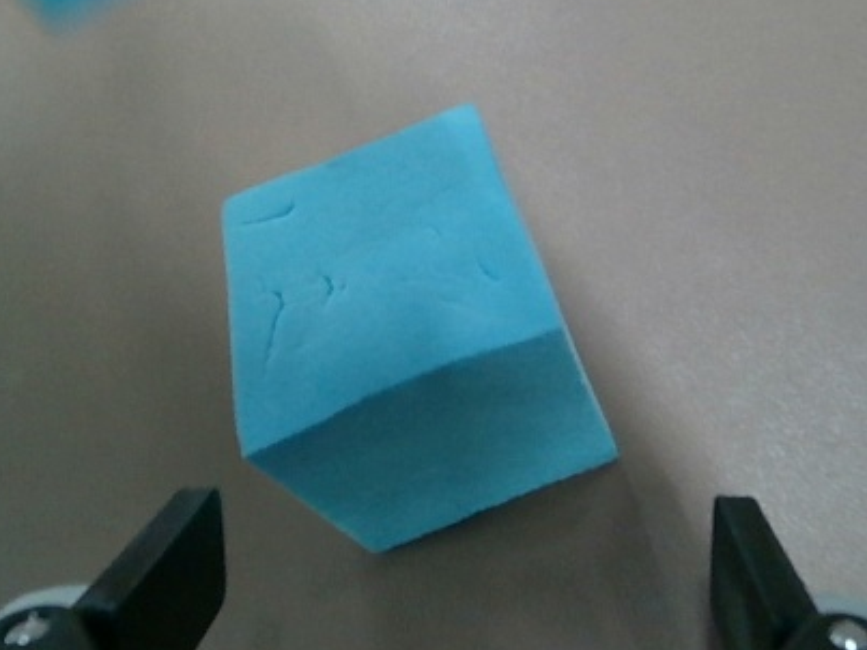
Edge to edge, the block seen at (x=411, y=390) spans 57 millimeters.
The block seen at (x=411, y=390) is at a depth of 138 millimeters.
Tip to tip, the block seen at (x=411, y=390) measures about 80 millimeters.
